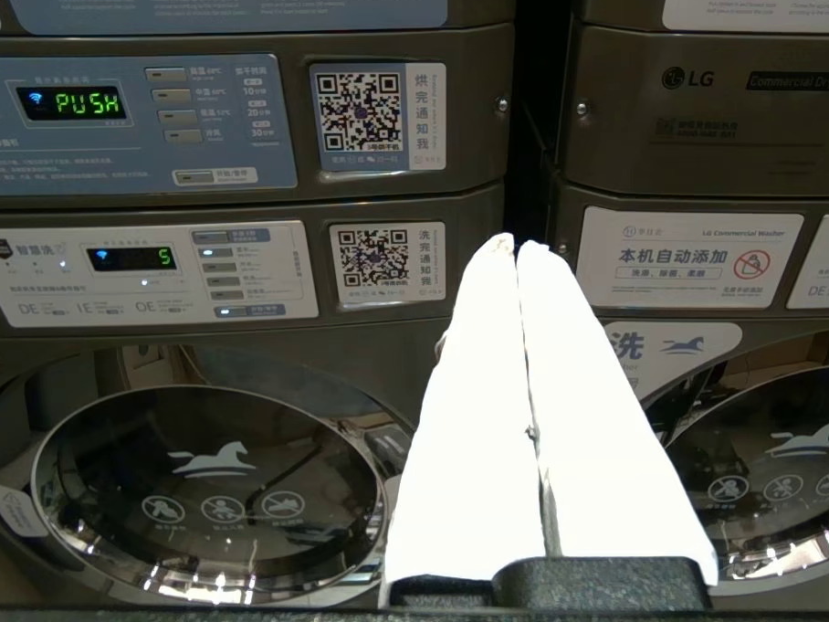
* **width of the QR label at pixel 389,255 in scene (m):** 0.099
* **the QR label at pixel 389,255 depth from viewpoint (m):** 0.546
